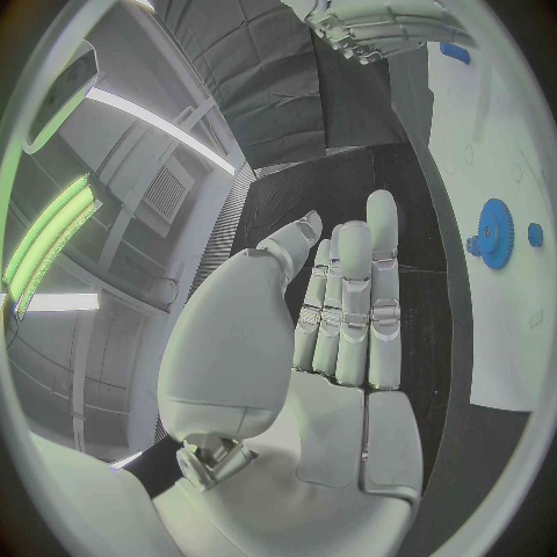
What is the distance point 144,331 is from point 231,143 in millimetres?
2377

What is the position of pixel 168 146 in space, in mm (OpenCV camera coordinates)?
(-1096, -1039, 1100)

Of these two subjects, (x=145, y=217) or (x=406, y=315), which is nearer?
(x=406, y=315)

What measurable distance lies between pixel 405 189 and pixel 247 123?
1052 mm

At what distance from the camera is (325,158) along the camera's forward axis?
95.6cm

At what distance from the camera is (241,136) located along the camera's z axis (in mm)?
982

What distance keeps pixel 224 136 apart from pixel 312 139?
1826 mm

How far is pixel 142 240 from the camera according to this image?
117.8 cm

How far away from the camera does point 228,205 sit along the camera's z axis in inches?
53.35

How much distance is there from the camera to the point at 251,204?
1.17m

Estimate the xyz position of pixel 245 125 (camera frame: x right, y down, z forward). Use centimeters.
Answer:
(-25.5, -87.5, 90.4)

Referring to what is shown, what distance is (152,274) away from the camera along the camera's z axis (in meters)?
1.30

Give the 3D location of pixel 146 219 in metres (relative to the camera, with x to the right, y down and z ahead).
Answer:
(-1.325, -0.474, 1.182)

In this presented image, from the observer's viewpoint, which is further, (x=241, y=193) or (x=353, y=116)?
(x=241, y=193)

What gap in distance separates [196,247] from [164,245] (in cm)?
45.7

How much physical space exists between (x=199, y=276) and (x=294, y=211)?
0.85 metres

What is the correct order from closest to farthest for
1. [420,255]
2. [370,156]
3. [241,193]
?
[420,255]
[370,156]
[241,193]

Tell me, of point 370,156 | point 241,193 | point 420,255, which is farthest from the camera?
point 241,193

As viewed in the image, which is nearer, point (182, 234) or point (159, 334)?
point (159, 334)

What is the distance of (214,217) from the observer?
1403mm

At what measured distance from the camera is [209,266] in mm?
1166

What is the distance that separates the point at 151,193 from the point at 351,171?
5.747 feet

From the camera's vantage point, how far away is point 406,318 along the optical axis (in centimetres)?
55.9
